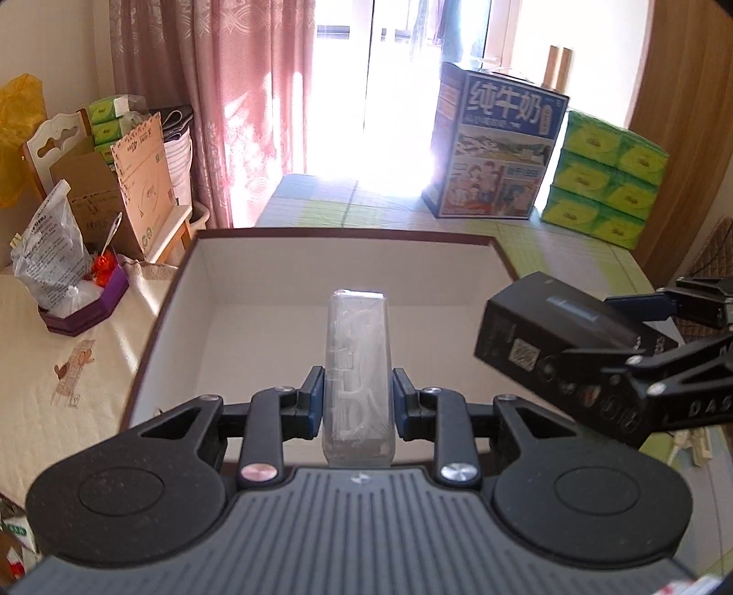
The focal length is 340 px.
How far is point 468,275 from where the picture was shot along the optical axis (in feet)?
1.33

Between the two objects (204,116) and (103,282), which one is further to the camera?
(204,116)

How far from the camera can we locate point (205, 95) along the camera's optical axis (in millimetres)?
1186

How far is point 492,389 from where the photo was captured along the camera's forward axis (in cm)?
35.0

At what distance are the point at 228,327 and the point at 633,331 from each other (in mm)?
396

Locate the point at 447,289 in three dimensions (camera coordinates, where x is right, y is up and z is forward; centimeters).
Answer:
(11.0, -0.1, 42.0)

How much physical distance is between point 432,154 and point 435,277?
0.29m

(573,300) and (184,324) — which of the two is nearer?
(573,300)

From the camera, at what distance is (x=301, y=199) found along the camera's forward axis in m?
0.61

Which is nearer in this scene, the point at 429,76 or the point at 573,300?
the point at 573,300

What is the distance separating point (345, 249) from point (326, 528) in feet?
1.09

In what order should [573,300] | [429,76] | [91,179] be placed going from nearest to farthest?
[573,300], [91,179], [429,76]

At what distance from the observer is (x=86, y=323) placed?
0.66 m

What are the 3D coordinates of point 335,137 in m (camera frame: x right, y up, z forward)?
(-0.119, 0.717, 1.493)

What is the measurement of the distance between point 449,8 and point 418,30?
8.58 inches

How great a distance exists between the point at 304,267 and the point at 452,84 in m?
0.38

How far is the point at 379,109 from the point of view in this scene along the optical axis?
4.866ft

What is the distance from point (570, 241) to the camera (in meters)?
0.60

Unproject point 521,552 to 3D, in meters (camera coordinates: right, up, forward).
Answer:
(0.025, -0.041, 0.037)

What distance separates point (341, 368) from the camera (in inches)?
5.01

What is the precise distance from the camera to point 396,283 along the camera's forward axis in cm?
40.5

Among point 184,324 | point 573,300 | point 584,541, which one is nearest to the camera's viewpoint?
point 584,541

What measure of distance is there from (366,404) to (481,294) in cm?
32.5
